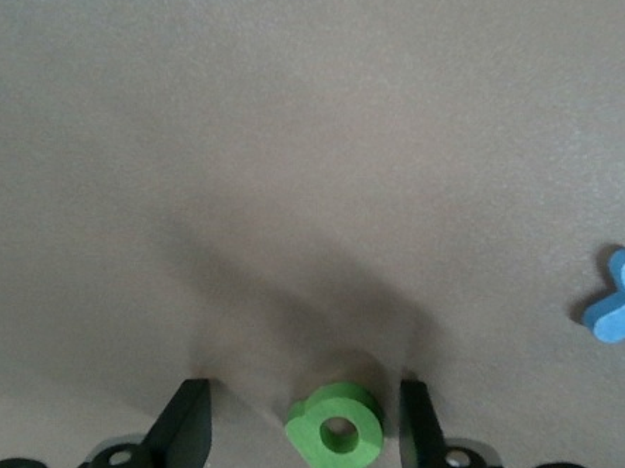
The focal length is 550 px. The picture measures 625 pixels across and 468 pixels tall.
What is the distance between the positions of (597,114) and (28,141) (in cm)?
14.4

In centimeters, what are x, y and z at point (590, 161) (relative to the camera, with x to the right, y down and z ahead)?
(7.0, -1.8, 13.4)

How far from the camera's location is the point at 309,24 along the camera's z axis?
5.15 inches

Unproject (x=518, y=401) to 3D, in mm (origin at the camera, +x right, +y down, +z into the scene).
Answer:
(58, 47, 152)

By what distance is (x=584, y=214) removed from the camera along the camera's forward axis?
0.451ft

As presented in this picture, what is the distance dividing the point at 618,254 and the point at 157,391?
0.431ft

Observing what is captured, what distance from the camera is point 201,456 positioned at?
0.154 metres

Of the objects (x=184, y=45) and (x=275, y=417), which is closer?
(x=184, y=45)

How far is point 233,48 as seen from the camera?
0.439ft

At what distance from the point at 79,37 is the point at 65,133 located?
24 millimetres

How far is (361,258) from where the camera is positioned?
0.145 meters

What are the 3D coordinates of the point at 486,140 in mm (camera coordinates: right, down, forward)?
(44, -24, 135)

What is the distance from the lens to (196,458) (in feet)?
0.487

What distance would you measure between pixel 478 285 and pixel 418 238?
2.1 cm

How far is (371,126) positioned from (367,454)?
9.0 cm

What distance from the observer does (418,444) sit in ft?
0.410

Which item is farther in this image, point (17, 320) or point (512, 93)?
point (17, 320)

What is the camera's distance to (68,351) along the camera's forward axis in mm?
158

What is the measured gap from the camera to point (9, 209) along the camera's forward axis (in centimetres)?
14.8

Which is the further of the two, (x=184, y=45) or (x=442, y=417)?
(x=442, y=417)

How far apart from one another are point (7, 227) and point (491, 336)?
0.439 ft
